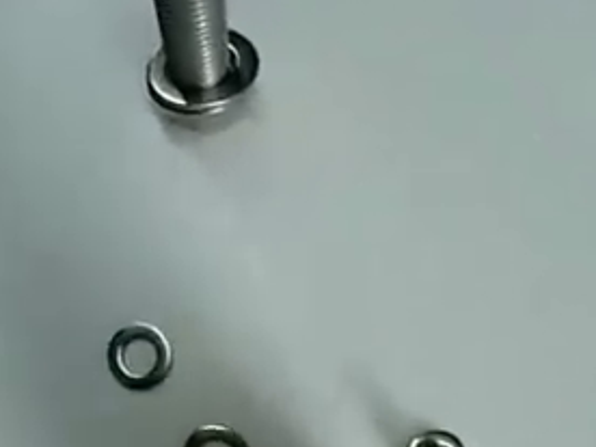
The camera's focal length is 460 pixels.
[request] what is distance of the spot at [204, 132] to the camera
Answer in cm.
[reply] Around 15.0 centimeters.
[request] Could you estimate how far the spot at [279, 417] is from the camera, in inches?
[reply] The spot at [279, 417] sits about 4.7 inches away.
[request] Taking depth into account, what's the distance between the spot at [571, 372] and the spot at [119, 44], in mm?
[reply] Estimated: 207 millimeters.
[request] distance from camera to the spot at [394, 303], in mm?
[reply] The spot at [394, 303] sits about 135 millimeters away.
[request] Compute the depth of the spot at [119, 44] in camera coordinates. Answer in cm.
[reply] The spot at [119, 44] sits about 16.4 centimeters away.
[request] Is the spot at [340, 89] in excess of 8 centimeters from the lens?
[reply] yes
